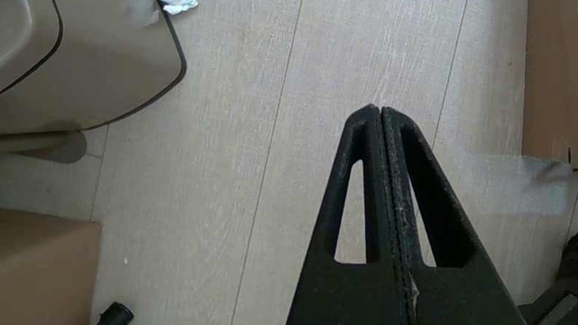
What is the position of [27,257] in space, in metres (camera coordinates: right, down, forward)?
(-0.291, 0.106, 0.559)

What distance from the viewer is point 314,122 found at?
659 millimetres

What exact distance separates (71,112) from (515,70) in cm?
57.0

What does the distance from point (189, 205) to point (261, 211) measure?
103mm

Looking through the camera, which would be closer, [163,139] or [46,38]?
[46,38]

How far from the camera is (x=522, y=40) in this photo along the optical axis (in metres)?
0.622

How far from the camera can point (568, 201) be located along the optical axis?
2.057 feet

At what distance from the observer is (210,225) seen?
68.7 cm

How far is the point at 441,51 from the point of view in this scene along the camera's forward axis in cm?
63.2

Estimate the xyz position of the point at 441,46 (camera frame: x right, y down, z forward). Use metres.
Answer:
(0.214, -0.162, 0.631)

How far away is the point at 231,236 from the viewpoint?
68.5 cm

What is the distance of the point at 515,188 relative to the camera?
63.3 cm

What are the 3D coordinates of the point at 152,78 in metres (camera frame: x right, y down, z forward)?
(-0.164, -0.103, 0.587)

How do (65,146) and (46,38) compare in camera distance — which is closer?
(46,38)

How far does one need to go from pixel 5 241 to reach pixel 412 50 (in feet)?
1.845

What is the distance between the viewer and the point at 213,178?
68.1 centimetres

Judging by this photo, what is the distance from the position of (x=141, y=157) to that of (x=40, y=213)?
169 millimetres

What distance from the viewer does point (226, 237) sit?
68.6 cm

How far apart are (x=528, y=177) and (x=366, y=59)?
0.933 ft

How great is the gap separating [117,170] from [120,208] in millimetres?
54
